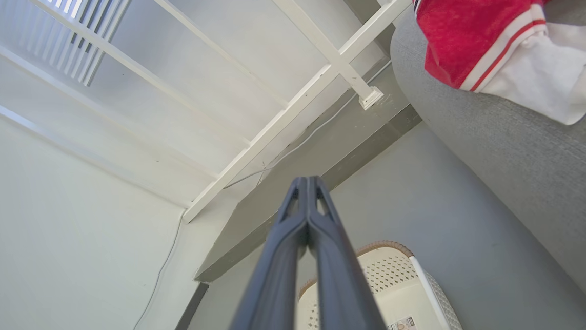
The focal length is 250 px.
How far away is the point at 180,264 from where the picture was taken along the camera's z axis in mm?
1095

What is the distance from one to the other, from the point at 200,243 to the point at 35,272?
55.4 centimetres

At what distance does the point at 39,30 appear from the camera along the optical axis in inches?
28.68

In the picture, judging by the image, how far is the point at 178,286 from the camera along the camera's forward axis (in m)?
1.093

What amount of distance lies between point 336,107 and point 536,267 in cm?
75.8

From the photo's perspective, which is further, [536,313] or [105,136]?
[105,136]

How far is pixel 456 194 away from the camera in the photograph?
1.717 ft

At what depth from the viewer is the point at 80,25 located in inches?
26.79

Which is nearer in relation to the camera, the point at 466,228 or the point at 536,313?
the point at 536,313

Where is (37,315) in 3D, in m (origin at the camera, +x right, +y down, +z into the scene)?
(-0.879, 0.517, 0.826)

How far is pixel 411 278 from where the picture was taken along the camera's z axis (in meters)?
0.483

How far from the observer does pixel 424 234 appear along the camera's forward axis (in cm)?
53.3

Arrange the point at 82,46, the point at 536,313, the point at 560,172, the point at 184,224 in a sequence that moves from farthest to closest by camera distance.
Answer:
the point at 184,224
the point at 82,46
the point at 536,313
the point at 560,172

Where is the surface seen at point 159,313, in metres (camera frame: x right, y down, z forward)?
(-0.566, 0.626, 1.053)

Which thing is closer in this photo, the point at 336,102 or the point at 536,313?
the point at 536,313

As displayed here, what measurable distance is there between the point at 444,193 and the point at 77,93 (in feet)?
3.621

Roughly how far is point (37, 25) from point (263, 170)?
0.882 metres

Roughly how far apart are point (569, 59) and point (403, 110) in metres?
0.573

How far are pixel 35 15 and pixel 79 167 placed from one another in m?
0.490

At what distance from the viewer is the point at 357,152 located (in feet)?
2.511

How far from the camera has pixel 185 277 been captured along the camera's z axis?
43.62 inches

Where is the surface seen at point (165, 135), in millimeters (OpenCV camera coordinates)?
(-571, -130, 1124)

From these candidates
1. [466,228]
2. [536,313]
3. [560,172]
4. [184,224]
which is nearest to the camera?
[560,172]
